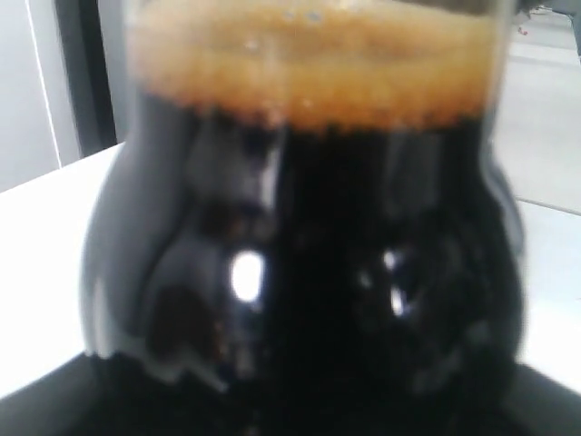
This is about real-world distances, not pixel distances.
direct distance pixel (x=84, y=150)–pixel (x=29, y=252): 738 mm.
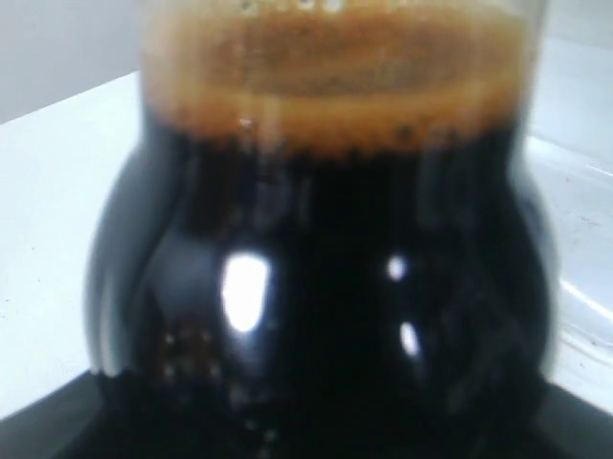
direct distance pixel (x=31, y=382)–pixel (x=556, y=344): 306 mm.
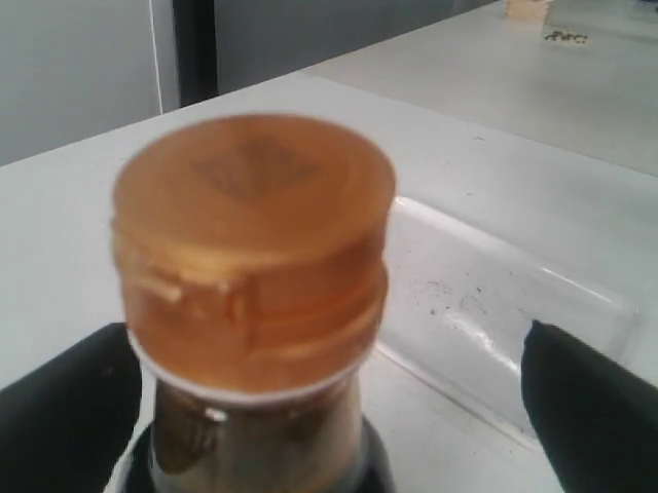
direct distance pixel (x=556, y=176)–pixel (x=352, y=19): 1095 mm.
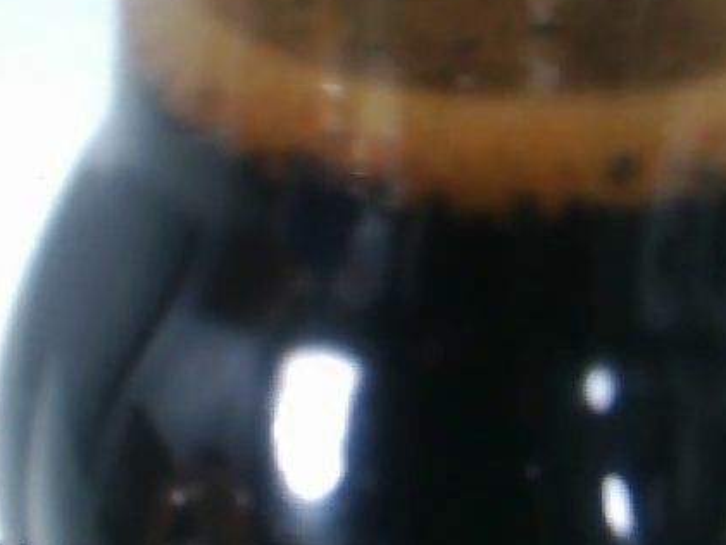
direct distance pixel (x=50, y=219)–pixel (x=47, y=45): 155 mm.
